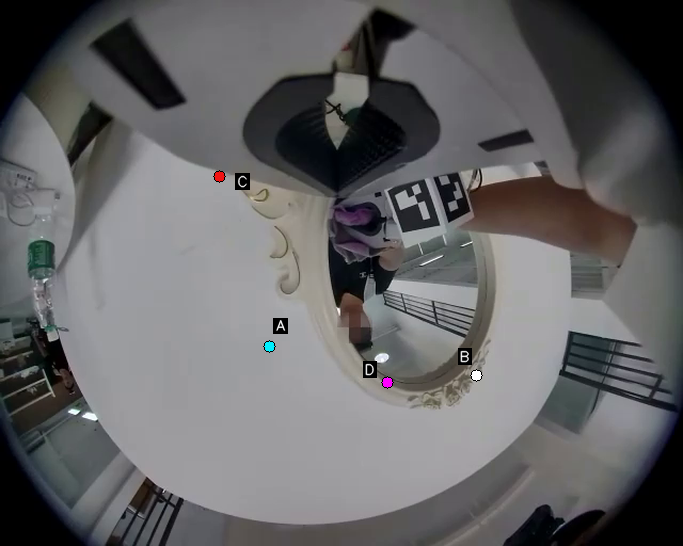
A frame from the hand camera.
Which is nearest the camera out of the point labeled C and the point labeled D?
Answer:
point labeled C
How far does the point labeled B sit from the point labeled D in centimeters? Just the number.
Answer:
29.3
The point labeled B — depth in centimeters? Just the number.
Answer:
33.0
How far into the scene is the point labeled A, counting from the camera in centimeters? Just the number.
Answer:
25.6
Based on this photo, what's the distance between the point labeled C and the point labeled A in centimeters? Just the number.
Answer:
33.1
